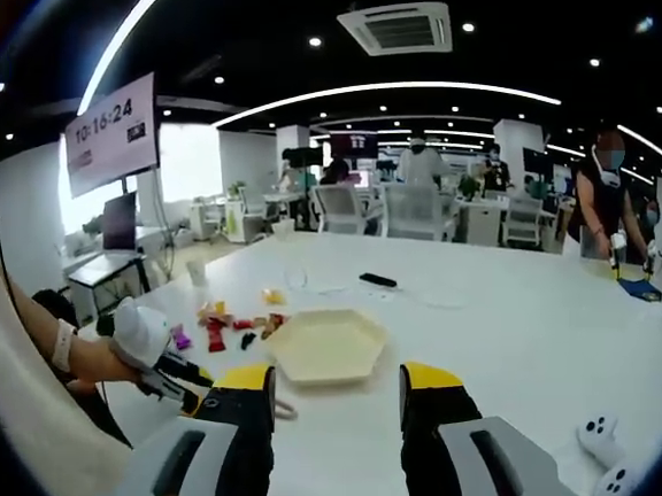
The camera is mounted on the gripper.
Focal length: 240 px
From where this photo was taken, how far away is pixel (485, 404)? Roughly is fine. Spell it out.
two hundred fifty-two millimetres
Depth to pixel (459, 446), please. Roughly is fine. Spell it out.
forty-two millimetres
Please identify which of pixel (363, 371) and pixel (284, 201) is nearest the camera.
pixel (363, 371)
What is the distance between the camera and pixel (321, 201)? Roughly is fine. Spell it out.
two thousand three hundred thirty-nine millimetres
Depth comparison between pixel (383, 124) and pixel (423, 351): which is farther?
pixel (383, 124)
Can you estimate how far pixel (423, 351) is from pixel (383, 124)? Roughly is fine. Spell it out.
six thousand one hundred eighty-three millimetres
